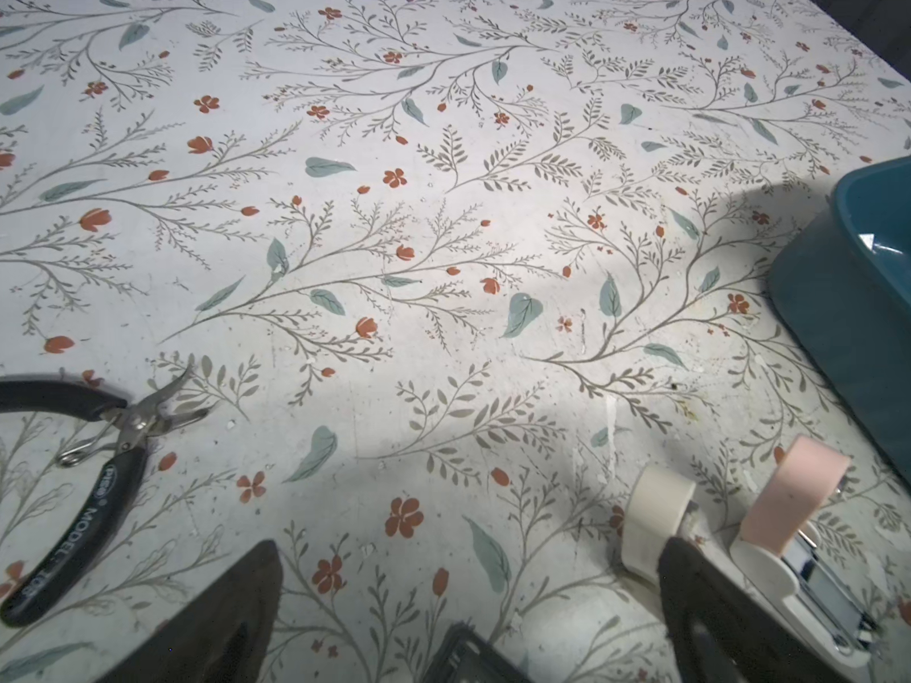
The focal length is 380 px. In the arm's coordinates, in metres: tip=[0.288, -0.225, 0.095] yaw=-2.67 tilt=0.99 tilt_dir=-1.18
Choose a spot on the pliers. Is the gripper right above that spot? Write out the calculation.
Pliers: at (140, 420)
Going straight down, the gripper lands at: (442, 567)
Offset right in the image ≈ -0.133 m
Offset up in the image ≈ 0.053 m
Image right, in the arm's axes = (cos(yaw), sin(yaw)) = (cos(-2.67), sin(-2.67)) = (-0.891, -0.454)
Image up, in the arm's axes = (-sin(yaw), cos(yaw)) = (0.454, -0.891)
Move = offset right × image right + offset up × image up = -0.133 × (-0.891, -0.454) + 0.053 × (0.454, -0.891) = (0.143, 0.013) m
Goal = tip + move = (0.288, -0.225) + (0.143, 0.013) = (0.431, -0.212) m
Length of the move = √(0.143² + 0.013²) = 0.144 m
Lined up (within 0.02 m)? 0.144 ≥ 0.02, so no
